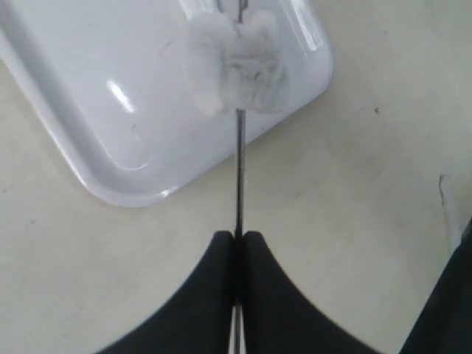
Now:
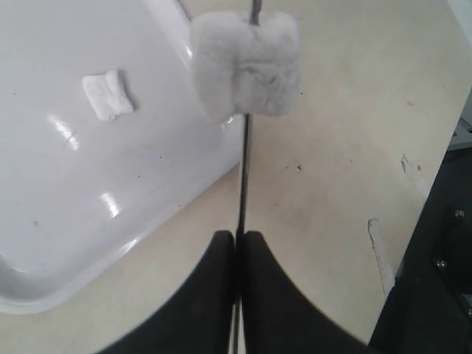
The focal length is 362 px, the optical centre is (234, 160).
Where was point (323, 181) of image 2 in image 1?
[398, 128]
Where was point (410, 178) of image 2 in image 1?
out of view
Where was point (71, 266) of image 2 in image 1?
[165, 171]
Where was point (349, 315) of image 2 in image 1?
[413, 265]
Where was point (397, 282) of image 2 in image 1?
[463, 242]
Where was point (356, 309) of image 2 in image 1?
[421, 261]
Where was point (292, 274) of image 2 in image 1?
[362, 216]
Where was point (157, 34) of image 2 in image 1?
out of view
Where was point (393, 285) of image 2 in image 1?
[458, 244]
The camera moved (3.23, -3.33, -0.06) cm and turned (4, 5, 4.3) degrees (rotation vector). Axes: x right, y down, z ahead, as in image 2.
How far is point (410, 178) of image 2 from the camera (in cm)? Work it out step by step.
Same point in image 1: out of view, so can't triangulate
Depth ≈ 42.1 cm
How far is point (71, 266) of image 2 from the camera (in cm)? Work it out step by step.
Same point in image 1: (165, 171)
Lens distortion: small
Without the rotation = (165, 171) rotated by (-4, -5, -4.3) degrees = (133, 203)
Shift in y = 203 - 266 = -63 px
Pixels from centre = 203 - 160 = 43 px
Depth = (focal length × move down - pixels from centre × move ahead) / shift = (362 × (-3.33) - 43 × (-0.06)) / (-63) = (-1205.46 - (-2.58)) / (-63) = -1202.88 / (-63) = 19.1 cm
